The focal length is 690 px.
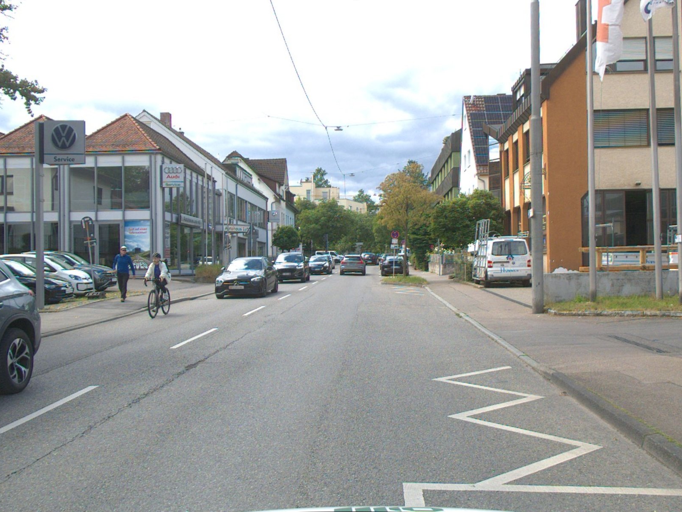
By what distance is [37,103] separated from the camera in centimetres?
1378

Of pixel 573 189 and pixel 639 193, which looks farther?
pixel 639 193

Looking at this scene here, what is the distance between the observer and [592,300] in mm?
16342

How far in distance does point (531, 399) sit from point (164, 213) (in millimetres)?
33099

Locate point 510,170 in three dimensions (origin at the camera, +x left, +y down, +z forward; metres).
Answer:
(-8.74, -4.17, 35.24)

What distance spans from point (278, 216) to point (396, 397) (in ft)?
221

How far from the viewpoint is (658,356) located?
927cm

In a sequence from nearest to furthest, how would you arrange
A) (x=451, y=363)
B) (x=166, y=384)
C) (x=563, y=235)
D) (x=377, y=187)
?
(x=166, y=384) → (x=451, y=363) → (x=563, y=235) → (x=377, y=187)

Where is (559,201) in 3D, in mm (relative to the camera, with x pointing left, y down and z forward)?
(-8784, -2085, 27459)

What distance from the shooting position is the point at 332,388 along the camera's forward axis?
7.89 metres

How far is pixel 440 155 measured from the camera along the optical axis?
70.3m

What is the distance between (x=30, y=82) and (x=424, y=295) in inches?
636

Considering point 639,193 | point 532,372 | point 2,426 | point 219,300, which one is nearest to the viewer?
point 2,426

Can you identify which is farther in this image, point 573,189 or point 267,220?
point 267,220

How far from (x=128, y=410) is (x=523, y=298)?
16.8 meters

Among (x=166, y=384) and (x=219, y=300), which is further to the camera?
(x=219, y=300)

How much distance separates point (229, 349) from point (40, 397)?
3.74 meters

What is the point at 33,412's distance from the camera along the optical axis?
686 centimetres

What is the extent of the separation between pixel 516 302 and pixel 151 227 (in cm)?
2350

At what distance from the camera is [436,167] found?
7581 centimetres

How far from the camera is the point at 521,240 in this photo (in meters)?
28.1

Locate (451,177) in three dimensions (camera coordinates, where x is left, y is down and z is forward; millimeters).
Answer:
(-9734, -6615, 60465)

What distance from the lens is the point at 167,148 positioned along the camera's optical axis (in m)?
43.2
